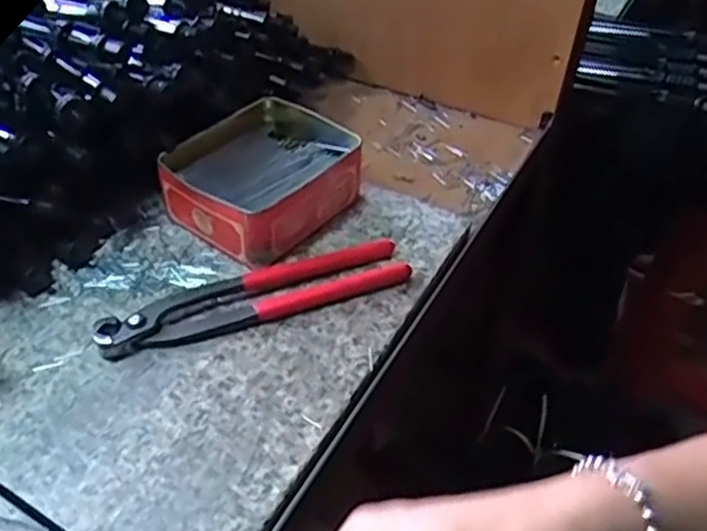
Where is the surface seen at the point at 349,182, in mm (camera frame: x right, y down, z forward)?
(-3, -60, 516)

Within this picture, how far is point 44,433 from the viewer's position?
0.379 metres

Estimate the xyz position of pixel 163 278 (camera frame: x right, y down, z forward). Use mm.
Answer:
(-123, 8, 466)

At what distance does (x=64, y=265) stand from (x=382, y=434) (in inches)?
25.91

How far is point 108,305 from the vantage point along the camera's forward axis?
1.466 ft

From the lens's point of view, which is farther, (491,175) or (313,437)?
(491,175)

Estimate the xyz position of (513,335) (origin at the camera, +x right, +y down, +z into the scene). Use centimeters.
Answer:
(22.2, 9.7, 99.4)

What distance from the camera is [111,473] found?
36.2 cm

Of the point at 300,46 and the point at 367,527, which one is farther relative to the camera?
the point at 300,46

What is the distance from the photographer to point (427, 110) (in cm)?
68.0

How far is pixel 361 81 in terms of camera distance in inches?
27.98

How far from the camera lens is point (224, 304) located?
450 mm

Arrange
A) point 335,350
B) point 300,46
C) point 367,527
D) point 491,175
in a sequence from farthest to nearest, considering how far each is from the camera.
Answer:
point 300,46 → point 491,175 → point 335,350 → point 367,527

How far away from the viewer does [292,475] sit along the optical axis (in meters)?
0.366

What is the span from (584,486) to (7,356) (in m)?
0.322

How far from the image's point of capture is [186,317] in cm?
44.3

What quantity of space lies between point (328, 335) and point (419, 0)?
0.356 metres

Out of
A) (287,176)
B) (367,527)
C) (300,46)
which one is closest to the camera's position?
(367,527)

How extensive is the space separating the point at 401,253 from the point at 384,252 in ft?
0.043

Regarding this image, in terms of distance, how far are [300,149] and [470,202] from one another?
0.145m

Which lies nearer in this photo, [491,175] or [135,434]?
[135,434]

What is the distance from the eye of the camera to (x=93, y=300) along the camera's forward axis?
0.450 metres

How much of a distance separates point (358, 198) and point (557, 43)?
222 mm
